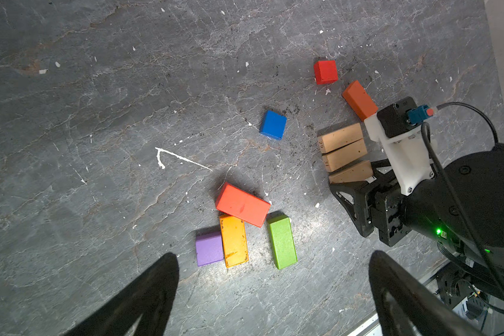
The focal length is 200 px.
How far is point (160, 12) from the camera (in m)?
0.243
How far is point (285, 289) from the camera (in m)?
0.286
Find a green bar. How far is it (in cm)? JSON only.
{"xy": [278, 224], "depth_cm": 27.0}
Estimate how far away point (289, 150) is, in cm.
29.4
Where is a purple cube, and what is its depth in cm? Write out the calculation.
Location: (208, 243)
Edges: (196, 250), (222, 247)
Size in pixels = √((222 - 196)² + (250 - 247)²) = 26 px
Actual size ≈ 3.0 cm
Depth = focal length · actual size / size in pixels = 200 · 3.0 / 26 = 23.1 cm
